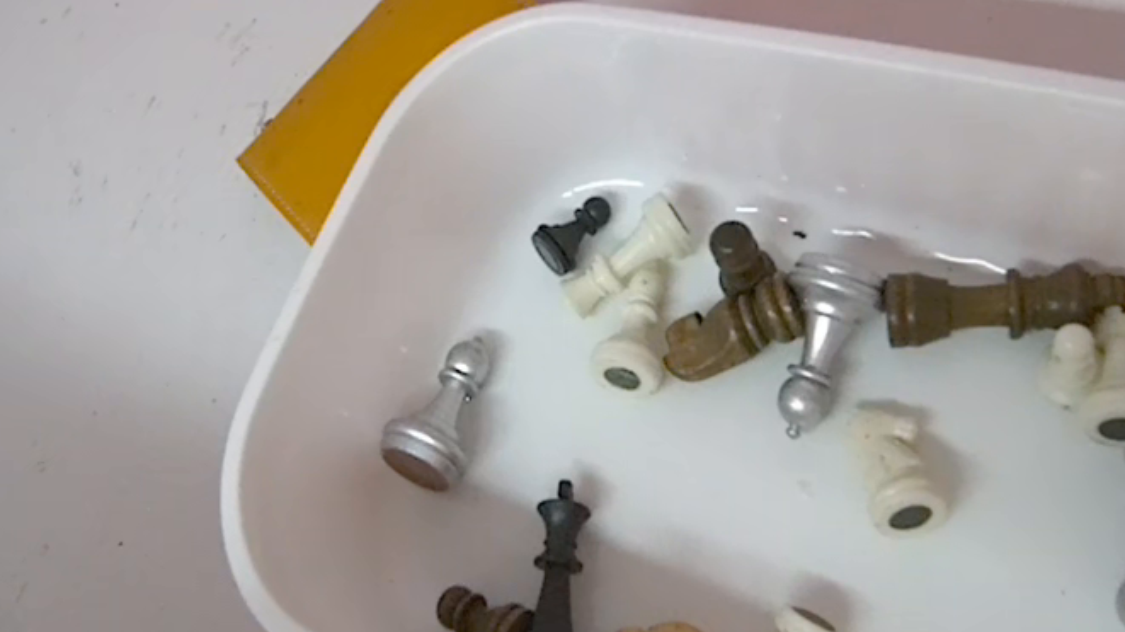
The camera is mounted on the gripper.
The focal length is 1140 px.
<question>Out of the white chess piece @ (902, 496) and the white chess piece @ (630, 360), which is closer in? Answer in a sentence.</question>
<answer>The white chess piece @ (902, 496) is closer to the camera.</answer>
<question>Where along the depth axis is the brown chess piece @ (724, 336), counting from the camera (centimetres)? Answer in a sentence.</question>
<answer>The depth is 30.5 centimeters.</answer>
